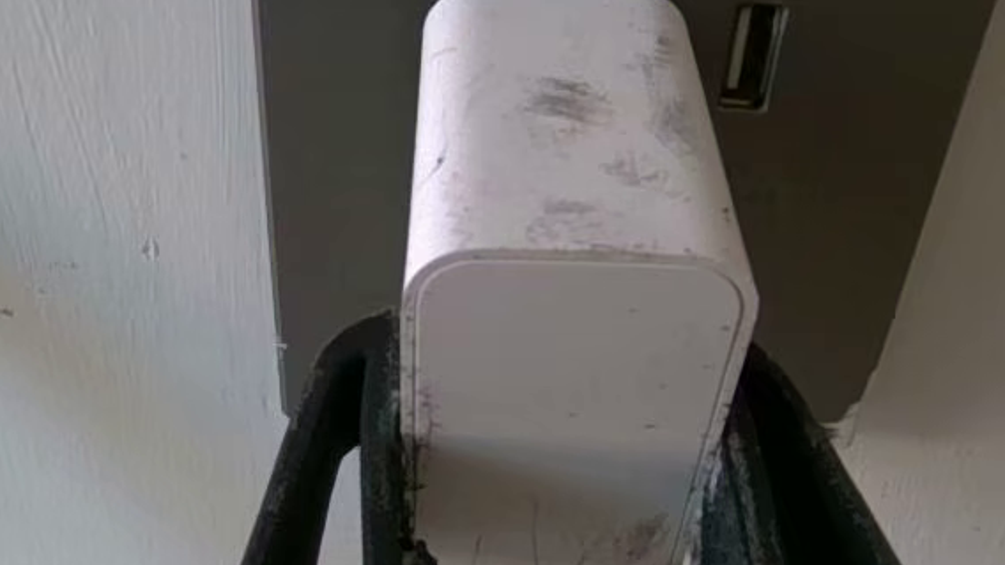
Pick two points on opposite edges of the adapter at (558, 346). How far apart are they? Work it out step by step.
True size ~ 2.9 cm
Edge pixels: (398, 346), (747, 346)
Size in pixels = 747 - 398 = 349 px
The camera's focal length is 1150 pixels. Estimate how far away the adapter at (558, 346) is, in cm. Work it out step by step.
Distance = focal length * true size / size in pixels = 1150 * 2.9 / 349 = 9.6 cm
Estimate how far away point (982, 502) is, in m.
0.183
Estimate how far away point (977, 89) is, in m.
0.144
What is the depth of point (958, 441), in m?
0.177
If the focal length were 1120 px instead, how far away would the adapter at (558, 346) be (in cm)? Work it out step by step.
Distance = focal length * true size / size in pixels = 1120 * 2.9 / 349 = 9.3 cm
